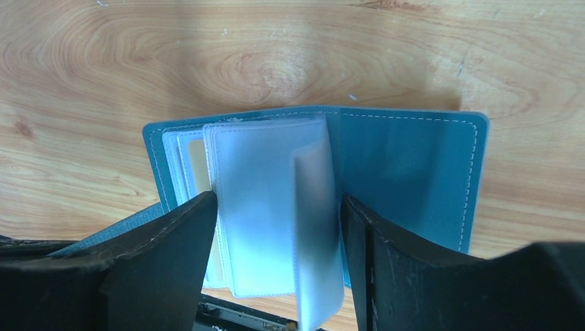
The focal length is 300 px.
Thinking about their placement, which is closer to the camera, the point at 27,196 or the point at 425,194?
the point at 425,194

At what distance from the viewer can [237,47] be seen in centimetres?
14.6

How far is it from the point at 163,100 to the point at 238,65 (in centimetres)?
5.3

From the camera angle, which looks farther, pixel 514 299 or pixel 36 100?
pixel 36 100

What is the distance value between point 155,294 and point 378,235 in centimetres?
6.7

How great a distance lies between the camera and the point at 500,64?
118mm

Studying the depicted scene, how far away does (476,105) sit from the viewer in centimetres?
12.6

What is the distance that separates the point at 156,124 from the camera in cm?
14.0

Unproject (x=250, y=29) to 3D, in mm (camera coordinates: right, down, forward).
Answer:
(-19, -64, 141)

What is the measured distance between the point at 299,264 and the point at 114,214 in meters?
0.16

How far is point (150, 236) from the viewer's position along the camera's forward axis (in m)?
0.09

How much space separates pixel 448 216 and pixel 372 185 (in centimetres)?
3.4

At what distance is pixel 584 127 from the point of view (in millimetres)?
118

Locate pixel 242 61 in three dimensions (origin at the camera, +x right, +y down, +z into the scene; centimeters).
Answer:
(-2.4, -5.2, 14.9)

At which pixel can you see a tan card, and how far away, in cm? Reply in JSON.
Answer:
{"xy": [198, 165], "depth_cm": 14.2}

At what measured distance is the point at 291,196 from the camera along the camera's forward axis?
13.5 centimetres

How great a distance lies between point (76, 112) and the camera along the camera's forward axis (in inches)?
7.63

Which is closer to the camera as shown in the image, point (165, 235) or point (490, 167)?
point (165, 235)
